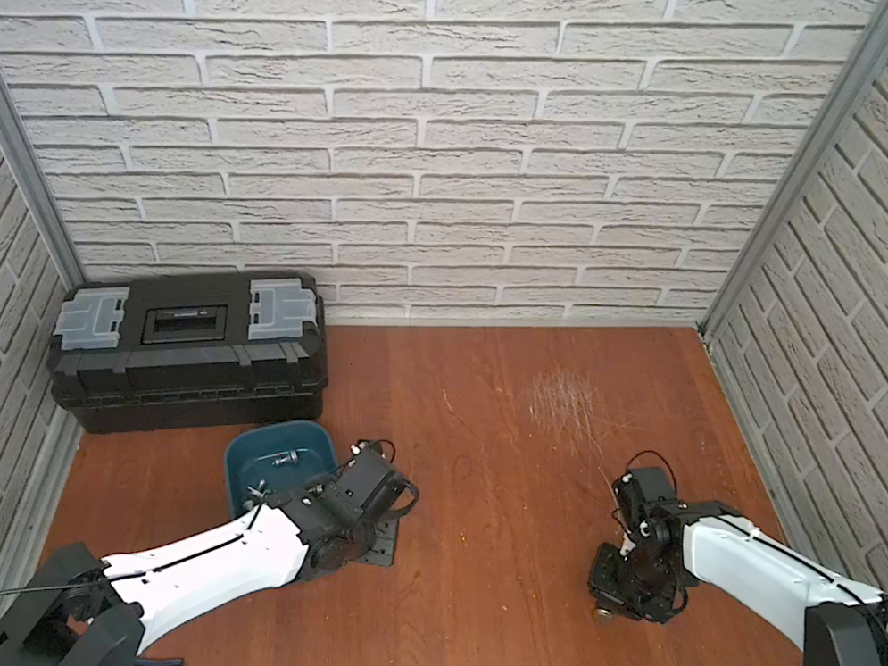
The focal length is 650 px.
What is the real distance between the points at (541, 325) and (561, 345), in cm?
6.3
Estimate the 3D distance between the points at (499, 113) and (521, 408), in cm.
47.2
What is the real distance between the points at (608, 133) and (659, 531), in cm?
61.7
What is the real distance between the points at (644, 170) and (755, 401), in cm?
45.6
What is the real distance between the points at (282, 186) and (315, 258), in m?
0.151
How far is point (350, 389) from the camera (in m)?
1.136
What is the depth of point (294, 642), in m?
0.861
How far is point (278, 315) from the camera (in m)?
0.993
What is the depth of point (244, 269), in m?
1.182
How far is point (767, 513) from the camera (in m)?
0.989
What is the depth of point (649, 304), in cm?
124.5
